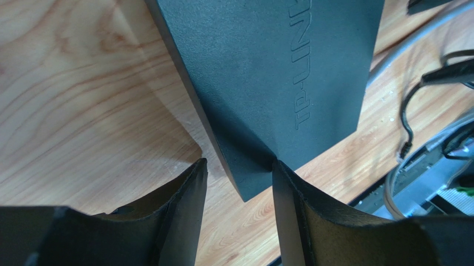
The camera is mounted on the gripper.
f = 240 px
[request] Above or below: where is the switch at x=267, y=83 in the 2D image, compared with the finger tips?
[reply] Above
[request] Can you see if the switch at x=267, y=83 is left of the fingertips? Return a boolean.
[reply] False
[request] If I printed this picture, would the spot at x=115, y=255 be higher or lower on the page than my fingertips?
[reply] Lower
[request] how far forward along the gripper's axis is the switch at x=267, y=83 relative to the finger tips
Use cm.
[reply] 0.6 cm
